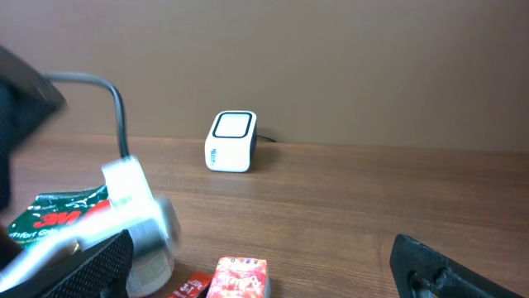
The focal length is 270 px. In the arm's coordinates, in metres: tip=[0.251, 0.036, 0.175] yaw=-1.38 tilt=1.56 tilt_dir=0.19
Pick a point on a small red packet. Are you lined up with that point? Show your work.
Small red packet: pixel (241, 281)
Going straight down, the gripper lands: below the image
Offset right in the image ≈ -0.026 m
Offset up in the image ≈ 0.116 m
Image right, in the arm's axes = (cos(yaw), sin(yaw)) = (cos(-1.38), sin(-1.38)) = (0.190, -0.982)
Image up, in the arm's axes = (-sin(yaw), cos(yaw)) = (0.982, 0.190)
Move = offset right · image right + offset up · image up = -0.026 · (0.190, -0.982) + 0.116 · (0.982, 0.190) = (0.109, 0.048) m
New position = tip + move = (0.251, 0.036) + (0.109, 0.048) = (0.360, 0.084) m
Distance to move = √(0.109² + 0.048²) = 0.119 m
Lined up (within 0.02 m)? 0.119 ≥ 0.02, so no
